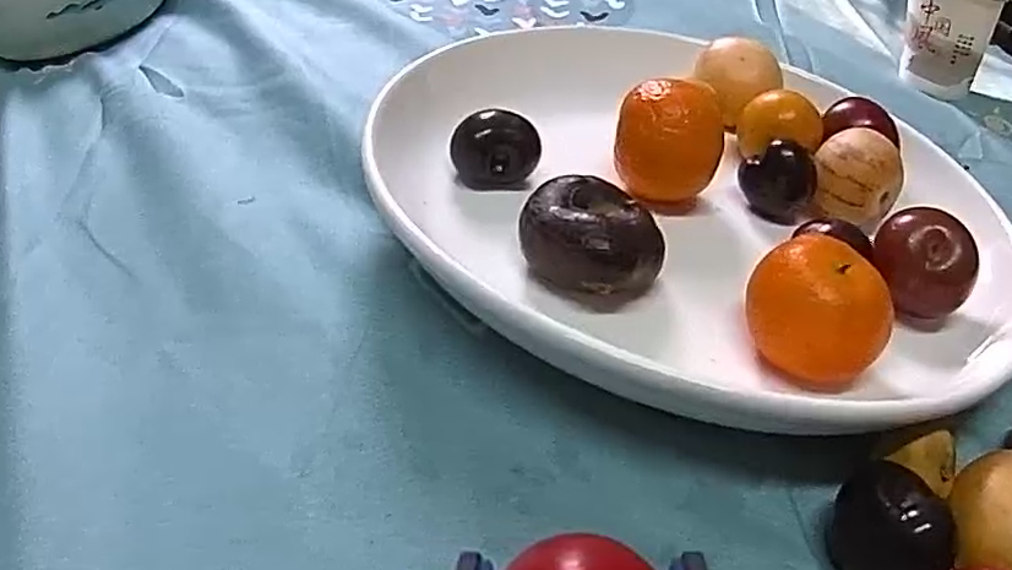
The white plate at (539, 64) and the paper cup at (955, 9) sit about 11.4 inches from each other.
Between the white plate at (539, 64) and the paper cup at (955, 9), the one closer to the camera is the white plate.
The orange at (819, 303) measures 1.8 inches across.
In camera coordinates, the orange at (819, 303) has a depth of 8.0 inches.
